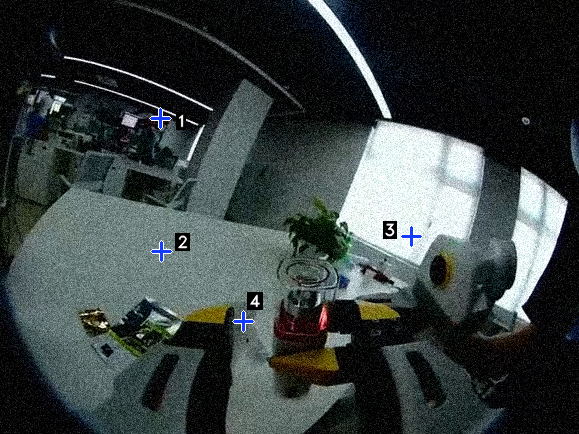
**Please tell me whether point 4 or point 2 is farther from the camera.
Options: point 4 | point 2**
point 2

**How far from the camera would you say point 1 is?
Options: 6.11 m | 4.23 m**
4.23 m

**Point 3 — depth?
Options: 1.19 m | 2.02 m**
2.02 m

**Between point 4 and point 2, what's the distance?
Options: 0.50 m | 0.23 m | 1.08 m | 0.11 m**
0.50 m

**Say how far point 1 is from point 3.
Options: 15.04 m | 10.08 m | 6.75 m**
6.75 m

